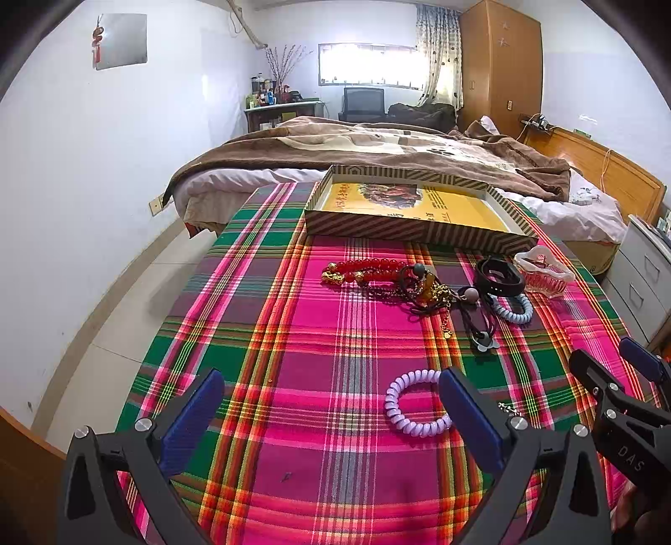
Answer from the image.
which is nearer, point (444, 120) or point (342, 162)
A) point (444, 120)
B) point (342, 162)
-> B) point (342, 162)
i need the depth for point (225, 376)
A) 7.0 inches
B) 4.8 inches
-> A) 7.0 inches
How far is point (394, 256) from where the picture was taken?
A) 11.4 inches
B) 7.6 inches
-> A) 11.4 inches
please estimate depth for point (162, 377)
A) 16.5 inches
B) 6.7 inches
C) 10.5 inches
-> B) 6.7 inches
